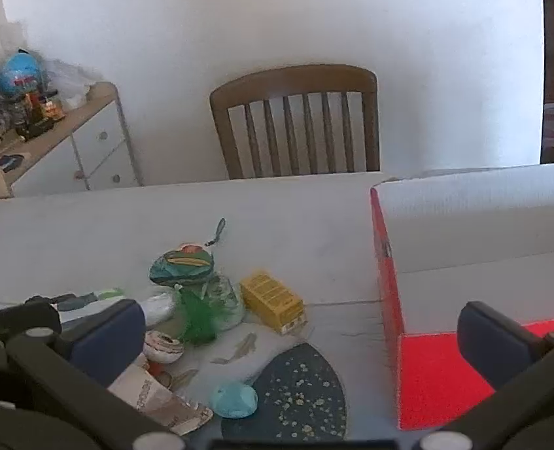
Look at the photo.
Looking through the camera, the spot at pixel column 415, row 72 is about 129.7 centimeters away.
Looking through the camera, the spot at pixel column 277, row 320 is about 45.6 centimeters away.
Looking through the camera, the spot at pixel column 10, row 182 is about 91.6 centimeters away.
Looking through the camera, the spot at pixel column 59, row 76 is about 131.3 centimeters away.
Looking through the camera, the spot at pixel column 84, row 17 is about 130.5 centimeters away.
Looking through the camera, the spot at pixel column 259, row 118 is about 135.5 centimeters away.
